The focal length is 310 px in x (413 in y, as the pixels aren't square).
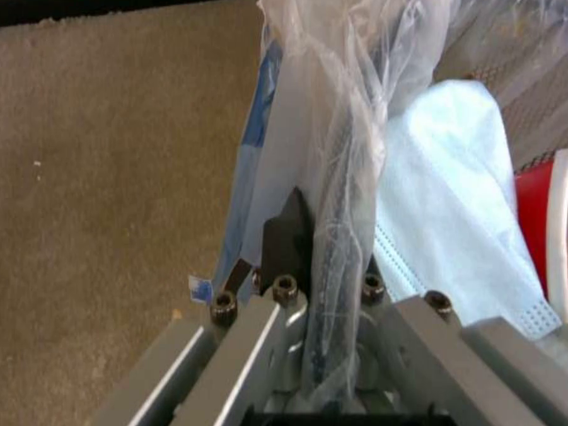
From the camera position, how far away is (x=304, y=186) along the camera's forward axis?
0.387ft

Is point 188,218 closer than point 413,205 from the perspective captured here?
No

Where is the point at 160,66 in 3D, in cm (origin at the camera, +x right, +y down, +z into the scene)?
(-27.9, -25.0, 69.9)

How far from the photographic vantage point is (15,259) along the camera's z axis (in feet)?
1.587

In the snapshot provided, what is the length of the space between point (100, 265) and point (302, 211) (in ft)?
1.613

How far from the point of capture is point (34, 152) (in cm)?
56.9

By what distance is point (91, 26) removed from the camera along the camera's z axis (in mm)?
724

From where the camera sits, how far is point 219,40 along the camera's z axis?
29.95 inches

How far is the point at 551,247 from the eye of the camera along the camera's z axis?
0.389 feet

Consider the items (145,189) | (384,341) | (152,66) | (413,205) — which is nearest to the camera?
(384,341)

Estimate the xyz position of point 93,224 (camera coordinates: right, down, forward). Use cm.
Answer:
(-32.6, 1.5, 52.4)

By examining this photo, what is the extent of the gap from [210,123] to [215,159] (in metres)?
0.074

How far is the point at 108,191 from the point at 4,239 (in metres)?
0.163

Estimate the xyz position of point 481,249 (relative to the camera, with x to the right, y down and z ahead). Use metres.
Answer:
(0.077, 0.011, 0.120)

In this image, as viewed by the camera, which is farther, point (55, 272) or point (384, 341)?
point (55, 272)

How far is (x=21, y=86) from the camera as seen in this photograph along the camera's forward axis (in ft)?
2.056

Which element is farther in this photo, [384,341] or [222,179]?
[222,179]

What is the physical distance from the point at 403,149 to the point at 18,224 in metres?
0.625

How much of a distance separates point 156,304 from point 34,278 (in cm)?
19.3

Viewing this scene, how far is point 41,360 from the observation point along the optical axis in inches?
16.99

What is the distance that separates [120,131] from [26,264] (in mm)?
239

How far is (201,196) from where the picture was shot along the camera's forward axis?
574mm

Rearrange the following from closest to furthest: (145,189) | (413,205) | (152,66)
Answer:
(413,205) → (145,189) → (152,66)
